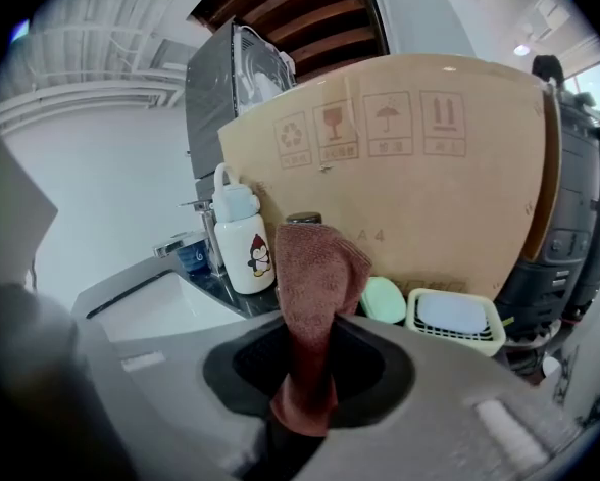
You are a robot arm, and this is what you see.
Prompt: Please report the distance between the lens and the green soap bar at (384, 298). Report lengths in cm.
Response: About 17.8 cm.

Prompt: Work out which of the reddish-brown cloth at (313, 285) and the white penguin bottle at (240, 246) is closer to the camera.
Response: The reddish-brown cloth.

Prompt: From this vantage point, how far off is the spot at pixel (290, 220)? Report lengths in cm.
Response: About 14.6 cm.

